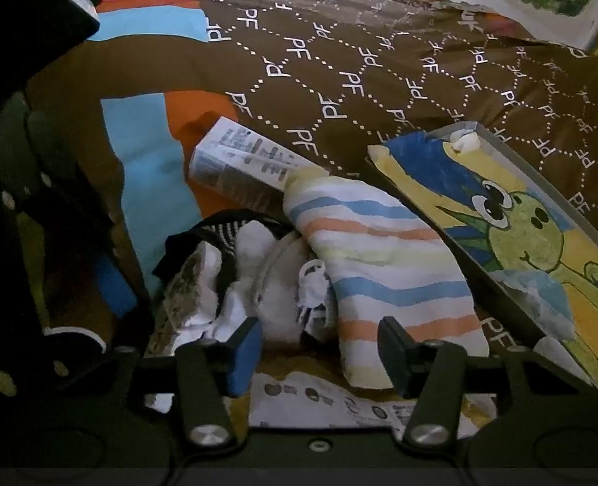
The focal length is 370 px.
pixel [192, 324] distance to camera	19.5 cm.
sensor-to-pixel [138, 425] distance	5.7 cm.
depth diff pixel [590, 0] - pixel [205, 451]	64.7 cm.
sensor-to-pixel [409, 441] distance	5.4 cm.
pixel [512, 3] depth from viewpoint	92.8 cm.
pixel [449, 374] distance to camera	7.5 cm.
spatial distance pixel [409, 441] to pixel [590, 0]	135.2 cm.
d(pixel [205, 451], pixel [192, 324])	14.6 cm.
